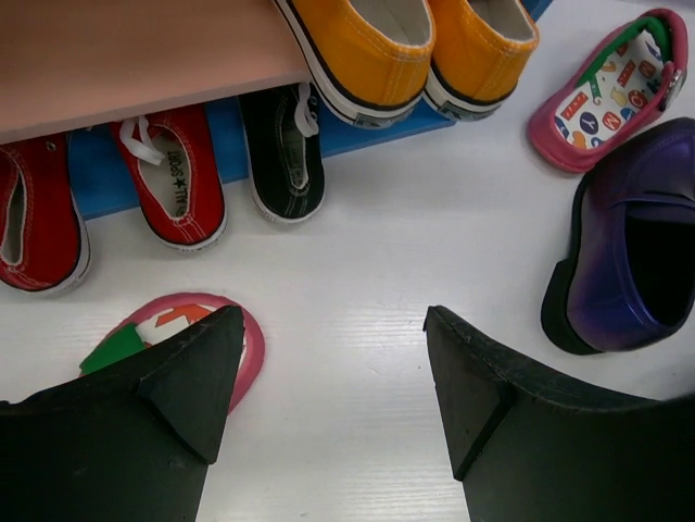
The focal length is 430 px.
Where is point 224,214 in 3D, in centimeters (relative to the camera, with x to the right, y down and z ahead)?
(-10.4, -4.3, 35.0)

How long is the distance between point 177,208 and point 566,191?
0.399 m

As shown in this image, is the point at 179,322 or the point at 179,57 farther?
the point at 179,322

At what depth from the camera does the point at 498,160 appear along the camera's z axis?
0.458 meters

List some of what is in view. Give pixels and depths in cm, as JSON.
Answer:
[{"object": "black shoe", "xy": [285, 152], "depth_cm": 35.0}]

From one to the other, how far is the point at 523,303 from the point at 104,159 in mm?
411

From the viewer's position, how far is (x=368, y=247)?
40.7 centimetres

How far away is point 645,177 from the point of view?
0.415 m

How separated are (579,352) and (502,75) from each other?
0.291 m

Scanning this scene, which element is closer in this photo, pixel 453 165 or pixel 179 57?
pixel 179 57

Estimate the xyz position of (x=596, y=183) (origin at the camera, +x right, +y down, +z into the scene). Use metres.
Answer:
(0.260, -0.088, 0.445)

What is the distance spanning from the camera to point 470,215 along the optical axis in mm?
436

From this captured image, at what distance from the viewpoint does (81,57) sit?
24.7 centimetres

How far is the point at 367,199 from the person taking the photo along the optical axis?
0.418m

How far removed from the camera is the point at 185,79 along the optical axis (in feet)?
0.843

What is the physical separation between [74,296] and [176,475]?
0.317 metres

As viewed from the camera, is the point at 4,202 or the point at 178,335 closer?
the point at 178,335

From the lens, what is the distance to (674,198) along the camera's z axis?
0.389 m
